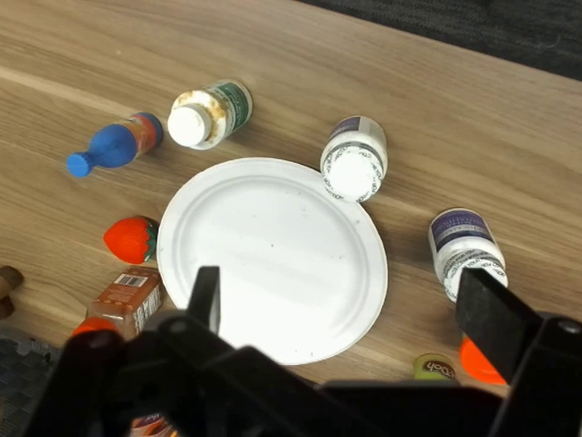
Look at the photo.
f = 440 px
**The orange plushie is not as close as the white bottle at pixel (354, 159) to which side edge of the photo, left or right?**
right

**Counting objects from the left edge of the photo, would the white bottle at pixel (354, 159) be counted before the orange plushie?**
no

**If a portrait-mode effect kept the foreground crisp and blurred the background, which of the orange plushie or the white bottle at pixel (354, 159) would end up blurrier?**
the orange plushie

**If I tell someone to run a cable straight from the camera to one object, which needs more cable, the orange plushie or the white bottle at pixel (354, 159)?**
the orange plushie

